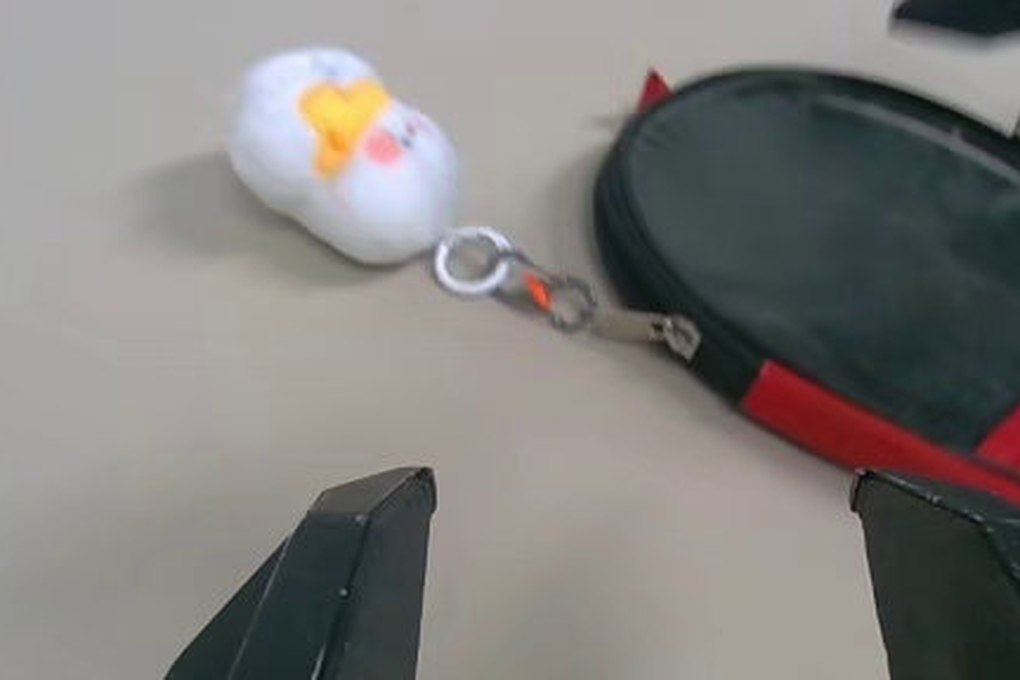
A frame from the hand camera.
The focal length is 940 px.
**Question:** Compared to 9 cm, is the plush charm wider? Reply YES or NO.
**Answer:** NO

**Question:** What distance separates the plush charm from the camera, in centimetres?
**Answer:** 23.1 cm

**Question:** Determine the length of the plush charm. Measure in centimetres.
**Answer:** 6.3 cm

